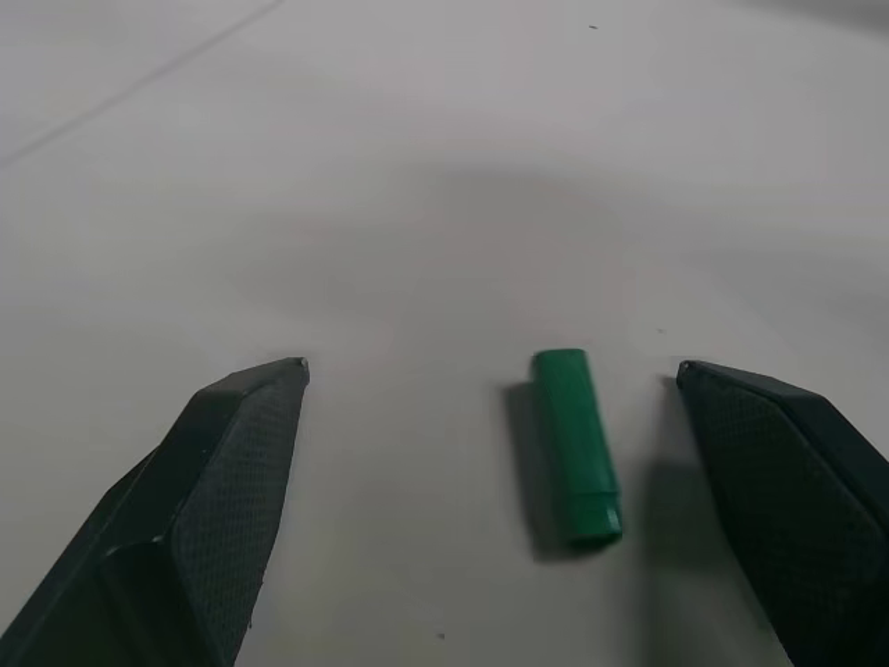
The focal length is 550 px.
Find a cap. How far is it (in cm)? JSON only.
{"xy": [575, 443], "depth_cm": 8.8}
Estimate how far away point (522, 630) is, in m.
0.08
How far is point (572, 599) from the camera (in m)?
0.08
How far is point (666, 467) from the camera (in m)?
0.10
